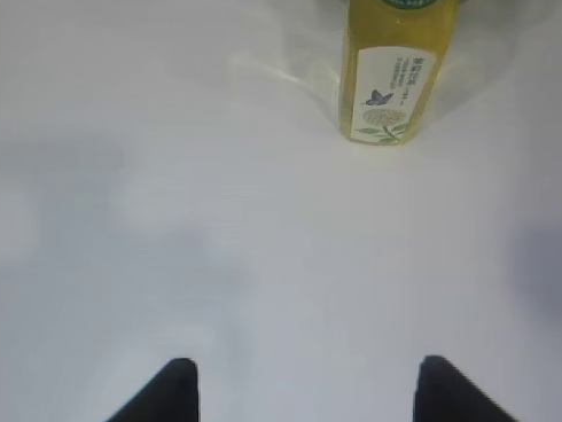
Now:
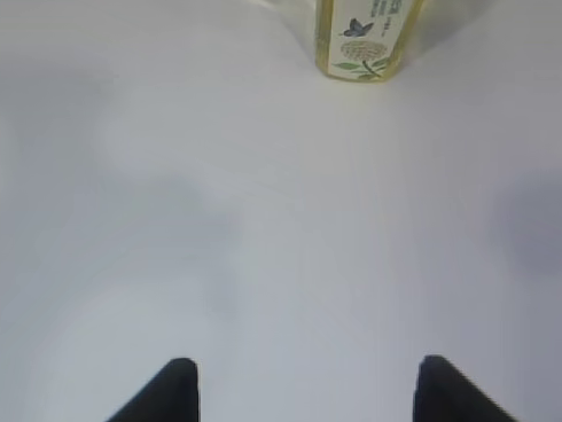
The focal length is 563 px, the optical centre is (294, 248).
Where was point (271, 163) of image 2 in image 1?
[298, 220]
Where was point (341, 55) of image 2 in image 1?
[363, 121]
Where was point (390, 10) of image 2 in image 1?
[408, 82]
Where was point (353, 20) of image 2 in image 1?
[375, 91]
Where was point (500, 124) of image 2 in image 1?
[514, 182]
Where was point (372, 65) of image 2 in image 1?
[392, 130]
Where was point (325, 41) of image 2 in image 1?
[348, 110]
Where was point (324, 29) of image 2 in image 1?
[347, 99]
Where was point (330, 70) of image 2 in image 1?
[353, 135]
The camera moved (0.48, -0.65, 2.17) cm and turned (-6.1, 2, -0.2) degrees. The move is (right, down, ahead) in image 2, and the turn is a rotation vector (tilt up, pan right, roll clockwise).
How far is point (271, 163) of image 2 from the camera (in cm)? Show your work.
Match in image 1: (298, 220)
Lens distortion: small
Corrected for the turn = (298, 220) rotated by (6.1, -2, 0.2) degrees = (278, 159)
Parallax in x = 278 − 271 = 7 px, too small to triangulate
Depth ≈ 39.4 cm
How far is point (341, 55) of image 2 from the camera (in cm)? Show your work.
Match in image 1: (363, 121)
Lens distortion: small
Corrected for the turn = (363, 121) rotated by (6.1, -2, 0.2) degrees = (345, 57)
Parallax in x = 345 − 341 = 4 px, too small to triangulate
Depth ≈ 36.5 cm
